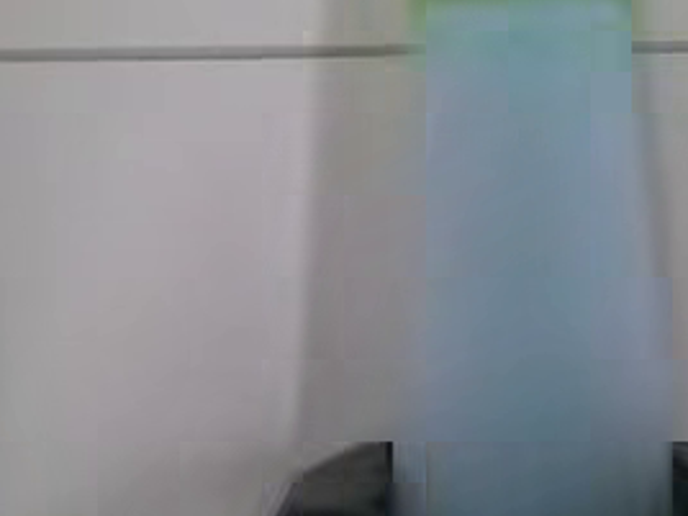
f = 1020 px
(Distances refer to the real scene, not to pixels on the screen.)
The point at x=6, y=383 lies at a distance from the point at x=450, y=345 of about 5.0 cm.
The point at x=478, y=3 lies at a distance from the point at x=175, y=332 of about 4.9 cm.
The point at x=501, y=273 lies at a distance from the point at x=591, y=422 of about 1.8 cm.
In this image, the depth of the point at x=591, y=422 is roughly 8.5 cm.
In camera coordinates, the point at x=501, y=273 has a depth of 9.6 cm.
